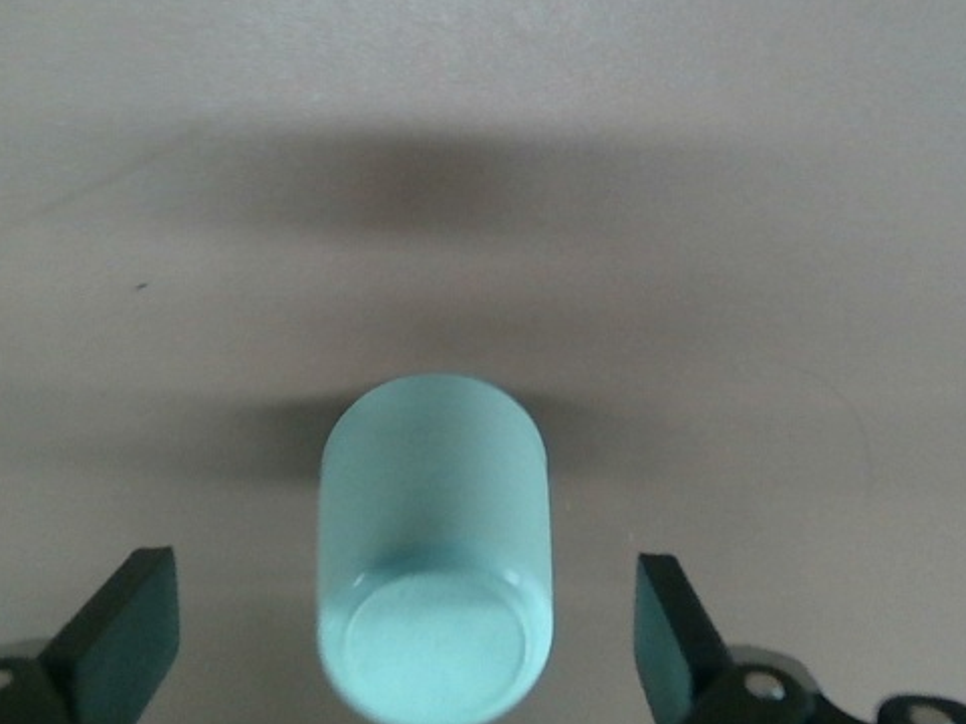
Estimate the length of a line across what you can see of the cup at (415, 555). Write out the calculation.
True size ≈ 6.0 cm
Edges: (316, 555), (552, 555)
Apparent size = 552 - 316 = 236 px
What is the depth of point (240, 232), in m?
0.235
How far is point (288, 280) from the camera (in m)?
0.239
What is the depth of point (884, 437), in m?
0.264
